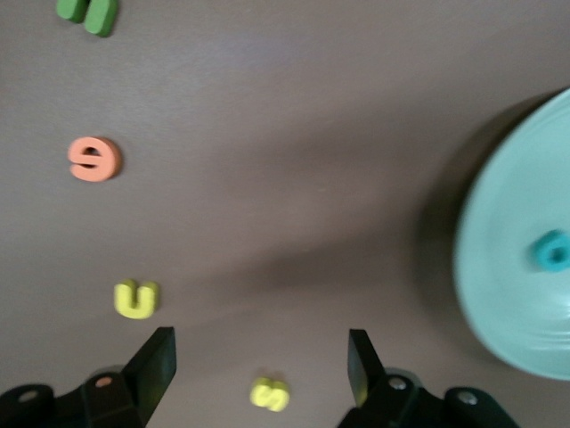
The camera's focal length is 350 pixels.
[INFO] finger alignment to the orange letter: 10 centimetres to the left, 9 centimetres up
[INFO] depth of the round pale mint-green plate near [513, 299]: 23 centimetres
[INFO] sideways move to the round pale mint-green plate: 17 centimetres to the right
